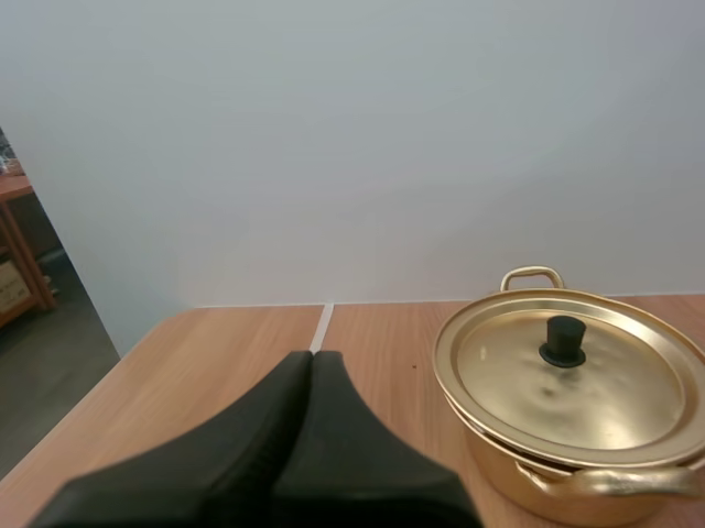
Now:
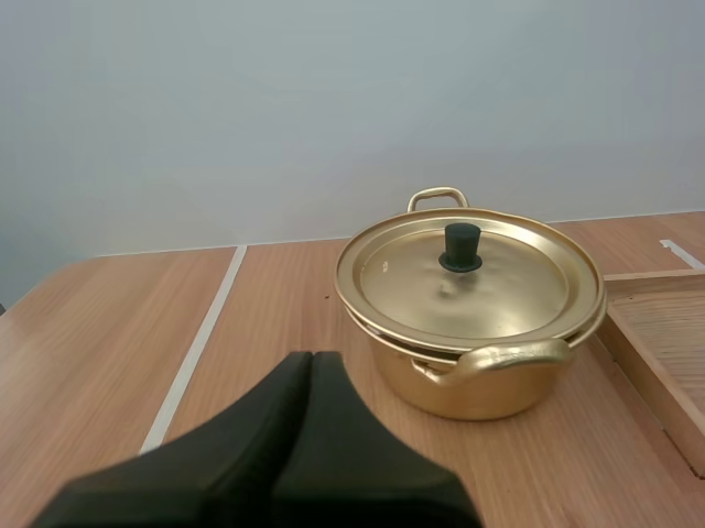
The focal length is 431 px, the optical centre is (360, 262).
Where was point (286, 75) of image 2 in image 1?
[382, 151]
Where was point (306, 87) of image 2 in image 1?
[400, 162]
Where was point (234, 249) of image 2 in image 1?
[321, 307]
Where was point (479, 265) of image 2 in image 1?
[583, 361]
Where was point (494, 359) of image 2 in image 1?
[614, 484]
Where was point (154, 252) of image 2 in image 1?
[248, 306]
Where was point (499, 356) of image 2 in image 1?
[620, 483]
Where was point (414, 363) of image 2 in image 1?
[519, 466]
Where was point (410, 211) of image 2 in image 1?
[504, 290]
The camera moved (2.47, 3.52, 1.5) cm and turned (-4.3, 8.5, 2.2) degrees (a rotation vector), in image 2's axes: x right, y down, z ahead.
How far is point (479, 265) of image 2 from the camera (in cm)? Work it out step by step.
Match in image 1: (583, 361)
Lens distortion: small
With the camera's turn undone = (583, 361) rotated by (4.3, -8.5, -2.2) degrees = (508, 316)
Shift in y = 316 - 265 = 51 px
Pixels from centre = 316 - 262 = 54 px
Depth = (focal length * move down - pixels from centre * move ahead) / shift = (431 * 3.52 - 54 * 1.5) / 51 = (1517.12 - 81) / 51 = 1436.12 / 51 = 28.2 cm
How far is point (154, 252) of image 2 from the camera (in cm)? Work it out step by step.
Match in image 1: (248, 306)
Lens distortion: small
With the camera's turn undone = (248, 306) rotated by (4.3, -8.5, -2.2) degrees = (179, 281)
Shift in y = 281 - 252 = 29 px
Pixels from centre = 281 - 262 = 19 px
Depth = (focal length * move down - pixels from centre * move ahead) / shift = (431 * 3.52 - 19 * 1.5) / 29 = (1517.12 - 28.5) / 29 = 1488.62 / 29 = 51.3 cm
